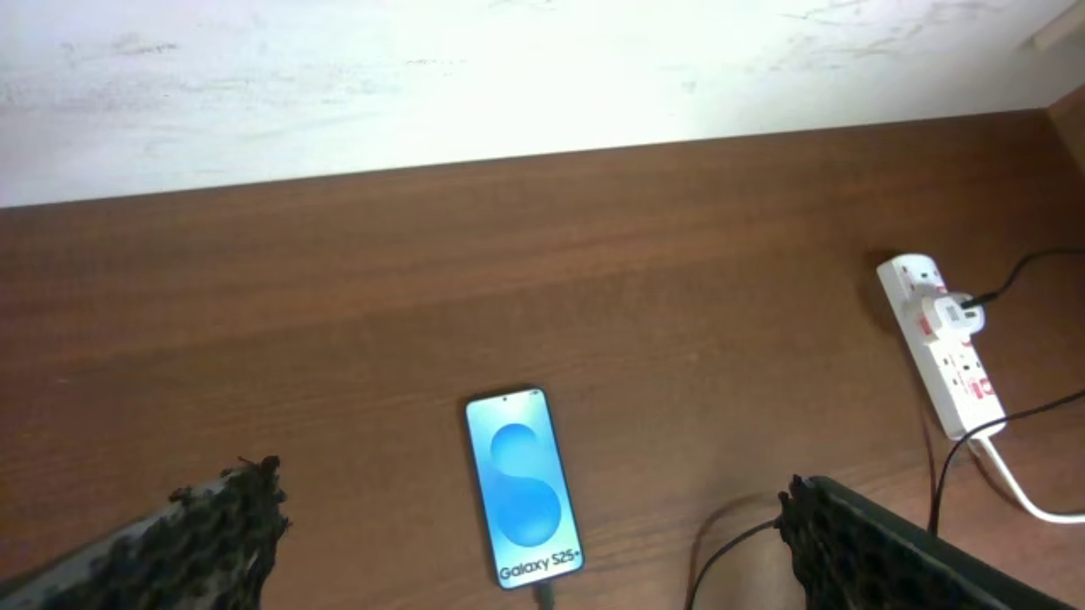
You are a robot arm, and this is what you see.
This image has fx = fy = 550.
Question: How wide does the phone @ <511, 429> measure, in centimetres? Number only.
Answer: 7.3

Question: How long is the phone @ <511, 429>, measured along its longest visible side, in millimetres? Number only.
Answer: 155

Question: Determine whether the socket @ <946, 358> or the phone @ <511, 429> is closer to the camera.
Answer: phone

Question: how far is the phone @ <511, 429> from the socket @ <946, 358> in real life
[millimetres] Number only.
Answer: 479

